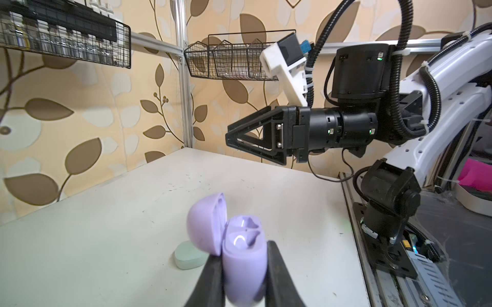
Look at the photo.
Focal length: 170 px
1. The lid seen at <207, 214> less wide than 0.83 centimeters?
no
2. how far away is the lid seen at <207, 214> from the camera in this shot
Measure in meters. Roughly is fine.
roughly 0.08 meters
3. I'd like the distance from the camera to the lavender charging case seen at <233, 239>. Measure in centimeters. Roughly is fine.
roughly 8 centimeters
